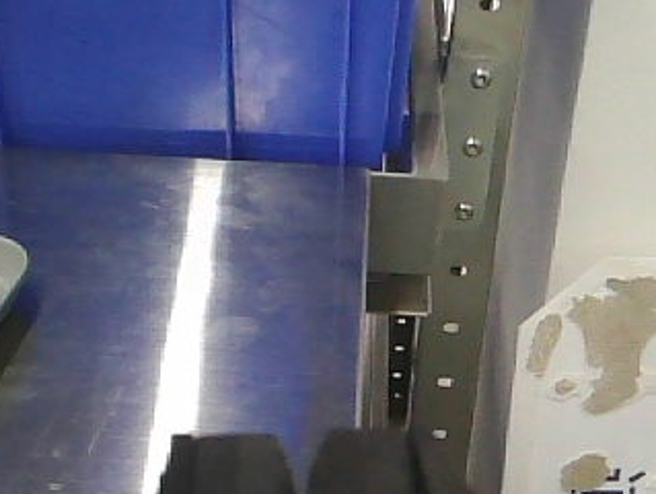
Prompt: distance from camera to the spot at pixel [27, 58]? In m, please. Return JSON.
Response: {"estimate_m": 0.540}

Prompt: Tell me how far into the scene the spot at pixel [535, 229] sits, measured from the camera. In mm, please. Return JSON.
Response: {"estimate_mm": 826}

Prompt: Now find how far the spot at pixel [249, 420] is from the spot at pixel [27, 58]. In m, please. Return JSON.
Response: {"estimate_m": 0.280}

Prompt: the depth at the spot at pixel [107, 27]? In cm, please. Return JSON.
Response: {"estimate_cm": 52.2}

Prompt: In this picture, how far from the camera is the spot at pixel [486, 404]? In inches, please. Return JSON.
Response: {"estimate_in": 36.1}

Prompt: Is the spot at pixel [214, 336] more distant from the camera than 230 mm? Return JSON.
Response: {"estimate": true}

